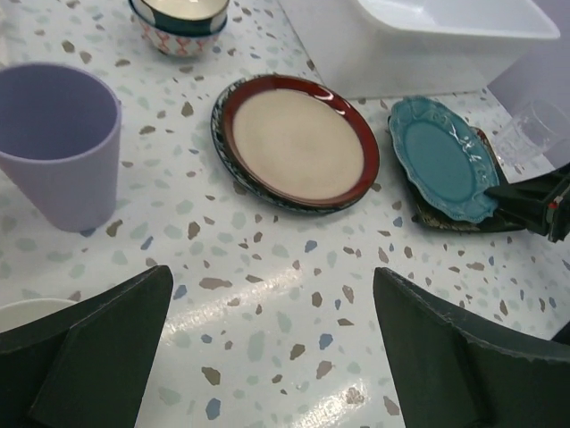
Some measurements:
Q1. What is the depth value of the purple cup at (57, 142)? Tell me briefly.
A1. Roughly 28.8 centimetres from the viewpoint.

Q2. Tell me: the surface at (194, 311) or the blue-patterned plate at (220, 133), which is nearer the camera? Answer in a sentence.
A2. The surface at (194, 311) is closer.

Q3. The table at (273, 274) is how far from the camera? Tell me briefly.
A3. About 36.1 centimetres from the camera.

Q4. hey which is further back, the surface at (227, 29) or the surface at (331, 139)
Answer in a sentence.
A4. I think the surface at (227, 29).

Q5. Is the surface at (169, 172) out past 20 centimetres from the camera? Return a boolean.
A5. True

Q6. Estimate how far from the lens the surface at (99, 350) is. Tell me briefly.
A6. Somewhere near 9.0 centimetres.

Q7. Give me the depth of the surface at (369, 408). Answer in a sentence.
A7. That's 32.7 centimetres.

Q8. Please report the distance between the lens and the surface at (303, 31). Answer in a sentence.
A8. The camera is 53.4 centimetres from the surface at (303, 31).

